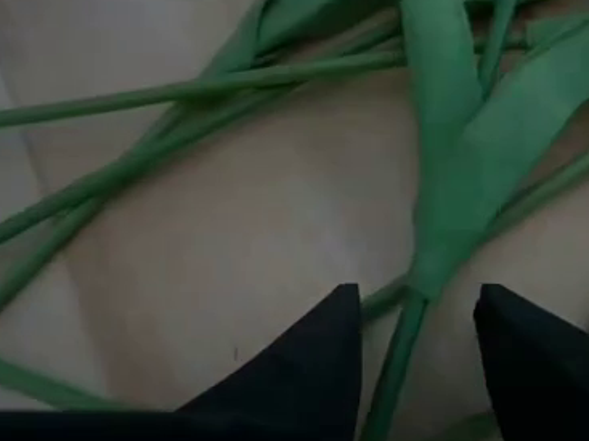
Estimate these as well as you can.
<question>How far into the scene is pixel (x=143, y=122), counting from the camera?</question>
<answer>Roughly 14.0 cm.</answer>
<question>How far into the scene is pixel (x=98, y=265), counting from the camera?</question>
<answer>Roughly 12.6 cm.</answer>
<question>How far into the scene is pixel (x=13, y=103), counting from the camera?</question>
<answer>Roughly 15.1 cm.</answer>
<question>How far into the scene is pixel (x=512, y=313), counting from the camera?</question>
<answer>Roughly 8.5 cm.</answer>
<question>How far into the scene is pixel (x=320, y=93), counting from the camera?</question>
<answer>Roughly 13.1 cm.</answer>
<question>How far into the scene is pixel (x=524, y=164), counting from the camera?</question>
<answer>Roughly 10.3 cm.</answer>
